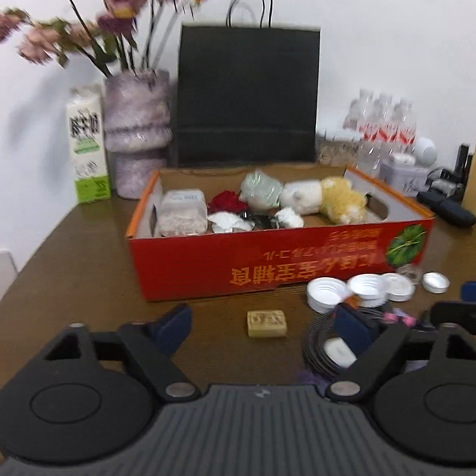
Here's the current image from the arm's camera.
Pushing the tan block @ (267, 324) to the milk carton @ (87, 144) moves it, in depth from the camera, farther
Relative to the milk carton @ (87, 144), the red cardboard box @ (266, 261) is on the right in the image.
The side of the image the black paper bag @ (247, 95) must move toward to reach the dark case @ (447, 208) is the right.
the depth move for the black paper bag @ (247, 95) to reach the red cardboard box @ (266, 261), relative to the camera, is closer
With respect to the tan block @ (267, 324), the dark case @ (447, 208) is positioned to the right in the frame.
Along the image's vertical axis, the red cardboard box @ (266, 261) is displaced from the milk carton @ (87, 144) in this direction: down.
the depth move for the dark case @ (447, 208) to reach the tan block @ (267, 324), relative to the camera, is closer
